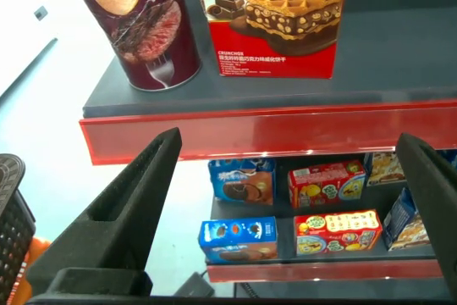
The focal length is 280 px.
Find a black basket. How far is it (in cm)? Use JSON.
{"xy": [8, 211], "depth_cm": 26.7}
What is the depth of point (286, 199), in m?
0.624
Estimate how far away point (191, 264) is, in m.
1.063
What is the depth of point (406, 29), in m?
0.270
